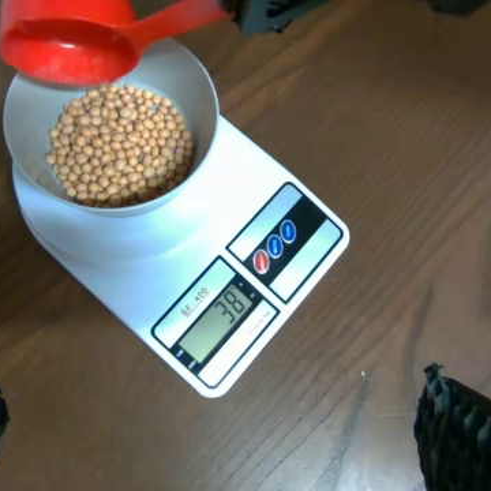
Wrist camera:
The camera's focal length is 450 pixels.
With respect to the fingers, the white scale at pixel (180, 266) is located on the left.
The approach-axis offset between the TCP and the white scale at pixel (180, 266) is 18.3cm.
